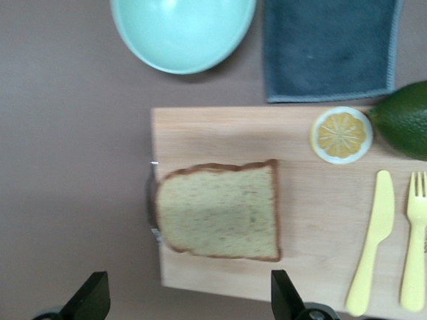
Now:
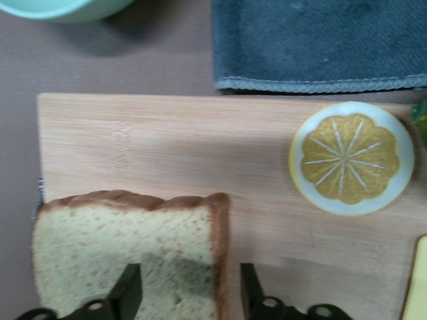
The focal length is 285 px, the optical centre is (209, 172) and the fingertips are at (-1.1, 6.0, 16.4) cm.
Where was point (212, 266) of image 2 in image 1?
[273, 198]
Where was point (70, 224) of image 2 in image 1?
[184, 185]
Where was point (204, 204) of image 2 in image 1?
[267, 164]
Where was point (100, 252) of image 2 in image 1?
[204, 199]
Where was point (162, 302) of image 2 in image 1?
[243, 223]
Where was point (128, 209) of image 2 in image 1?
[222, 172]
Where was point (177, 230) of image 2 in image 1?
[252, 180]
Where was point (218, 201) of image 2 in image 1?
[274, 162]
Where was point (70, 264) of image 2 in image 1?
[184, 209]
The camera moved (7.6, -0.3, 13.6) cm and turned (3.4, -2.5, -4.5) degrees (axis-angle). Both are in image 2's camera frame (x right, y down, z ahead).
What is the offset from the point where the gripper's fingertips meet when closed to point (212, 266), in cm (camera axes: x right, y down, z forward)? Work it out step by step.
In image 1: (273, 198)
Lens distortion: small
Corrected for the turn = (273, 198) rotated by (-3.4, 2.5, 4.5) degrees = (284, 221)
Shift in x = 284 − 212 = 72 px
Pixels from centre = 284 − 209 = 75 px
Depth = (focal length × move right − pixels from centre × move ahead) ÷ shift = (285 × 7.6 − 75 × 13.6) ÷ 72 = (2166 − 1020) ÷ 72 = 1146 ÷ 72 = 15.9 cm
Right of the camera = (x − centre x) × depth ÷ focal length = (212 − 209) × 15.9 ÷ 285 = 0.2 cm
Down from the camera = (y − centre y) × depth ÷ focal length = (266 − 172) × 15.9 ÷ 285 = 5.2 cm
From the fingertips = (right, down, depth) − fingertips = (0.2, 5.2, 15.9) − (-1.1, 6.0, 16.4) = (1.3, -0.8, -0.5) cm
Is that point where the fingertips would close? yes
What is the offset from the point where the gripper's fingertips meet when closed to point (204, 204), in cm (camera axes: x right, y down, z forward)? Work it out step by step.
In image 1: (267, 164)
Lens distortion: small
Corrected for the turn = (267, 164) rotated by (-3.4, 2.5, 4.5) degrees = (280, 186)
Shift in x = 280 − 204 = 76 px
Pixels from centre = 280 − 209 = 71 px
Depth = (focal length × move right − pixels from centre × move ahead) ÷ shift = (285 × 7.6 − 71 × 13.6) ÷ 76 = (2166 − 965.6) ÷ 76 = 1200.4 ÷ 76 = 15.8 cm
Right of the camera = (x − centre x) × depth ÷ focal length = (204 − 209) × 15.8 ÷ 285 = -0.3 cm
Down from the camera = (y − centre y) × depth ÷ focal length = (204 − 172) × 15.8 ÷ 285 = 1.8 cm
From the fingertips = (right, down, depth) − fingertips = (-0.3, 1.8, 15.8) − (-1.1, 6.0, 16.4) = (0.8, -4.2, -0.6) cm
Is that point where the fingertips would close? no
